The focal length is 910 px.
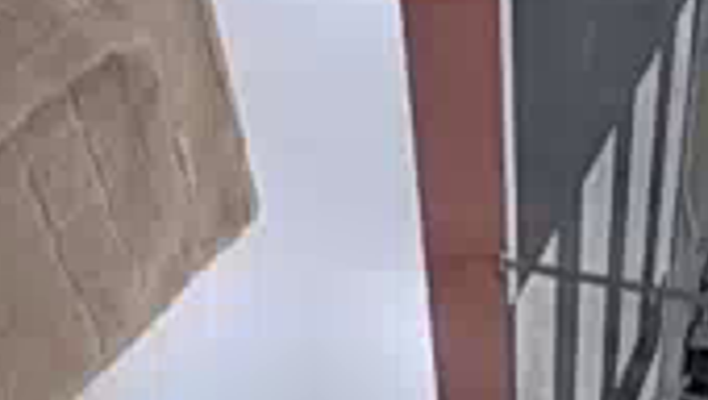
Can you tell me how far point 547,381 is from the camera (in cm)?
472.8

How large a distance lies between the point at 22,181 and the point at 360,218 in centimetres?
28.8

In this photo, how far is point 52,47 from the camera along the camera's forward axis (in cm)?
31.1

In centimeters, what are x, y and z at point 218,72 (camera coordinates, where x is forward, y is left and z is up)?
(39.0, 5.9, 5.4)

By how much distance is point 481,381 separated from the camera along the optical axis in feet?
12.328

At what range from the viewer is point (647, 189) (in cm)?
593.3

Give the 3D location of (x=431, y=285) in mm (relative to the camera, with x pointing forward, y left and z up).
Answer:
(3104, -246, -292)

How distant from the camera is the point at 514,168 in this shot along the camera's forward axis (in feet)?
12.060

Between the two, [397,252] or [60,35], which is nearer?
[60,35]

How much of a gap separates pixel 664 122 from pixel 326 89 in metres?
5.839

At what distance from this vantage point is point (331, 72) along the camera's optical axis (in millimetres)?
509

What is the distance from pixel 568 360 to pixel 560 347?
26.6 centimetres

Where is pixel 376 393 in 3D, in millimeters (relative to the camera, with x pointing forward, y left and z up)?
(631, -15, -136)

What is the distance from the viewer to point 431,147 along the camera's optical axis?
9.587 feet

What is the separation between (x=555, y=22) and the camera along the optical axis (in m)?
3.840

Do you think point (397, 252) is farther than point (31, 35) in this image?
Yes

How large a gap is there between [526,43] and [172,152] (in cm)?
332.3

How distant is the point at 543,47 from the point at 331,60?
3363mm

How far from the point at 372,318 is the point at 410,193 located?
8.8cm

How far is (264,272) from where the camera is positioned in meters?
0.481
